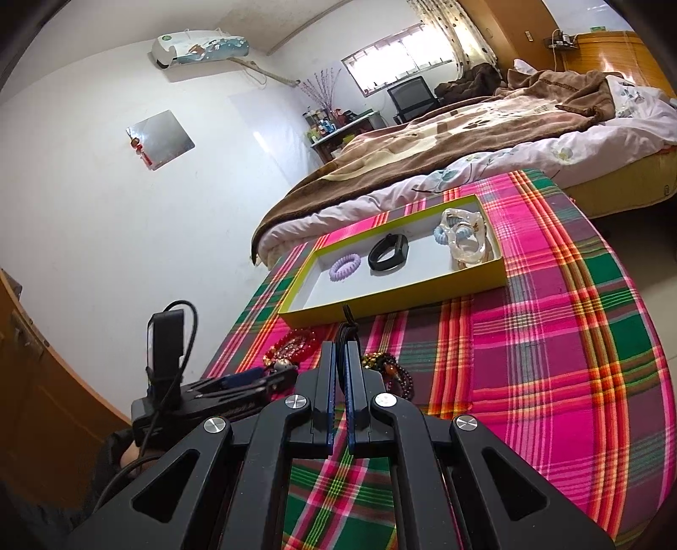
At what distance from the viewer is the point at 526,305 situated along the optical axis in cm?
18.4

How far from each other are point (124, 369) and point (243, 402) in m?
1.30

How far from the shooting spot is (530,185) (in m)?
0.29

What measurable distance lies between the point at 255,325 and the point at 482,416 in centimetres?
37.9

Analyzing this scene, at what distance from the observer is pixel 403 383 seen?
198 mm

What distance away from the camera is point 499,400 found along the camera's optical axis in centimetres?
14.4

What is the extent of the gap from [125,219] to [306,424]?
1.55 m

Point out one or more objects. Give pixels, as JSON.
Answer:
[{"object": "thin black cord", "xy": [350, 323]}]

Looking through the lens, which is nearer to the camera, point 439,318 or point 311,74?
point 439,318

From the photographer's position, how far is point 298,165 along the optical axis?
2.32m

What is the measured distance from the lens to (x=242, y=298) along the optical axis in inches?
64.42

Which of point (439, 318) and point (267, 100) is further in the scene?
point (267, 100)

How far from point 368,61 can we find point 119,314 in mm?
3172

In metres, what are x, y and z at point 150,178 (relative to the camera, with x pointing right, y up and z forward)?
(-1.116, 0.635, 1.172)

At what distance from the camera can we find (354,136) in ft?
7.97

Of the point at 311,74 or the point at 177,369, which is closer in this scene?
the point at 177,369

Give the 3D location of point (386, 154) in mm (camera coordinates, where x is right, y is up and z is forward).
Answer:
(226, 579, 1049)

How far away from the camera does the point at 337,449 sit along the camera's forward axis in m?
0.18
